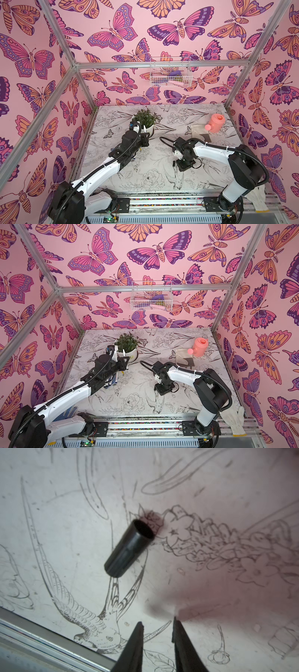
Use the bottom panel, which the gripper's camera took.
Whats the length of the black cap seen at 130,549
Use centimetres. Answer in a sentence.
It's about 3.6 cm long.

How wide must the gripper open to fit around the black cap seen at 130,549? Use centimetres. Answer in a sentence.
It's about 1.3 cm across.

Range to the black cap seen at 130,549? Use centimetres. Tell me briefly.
Around 6.4 cm.

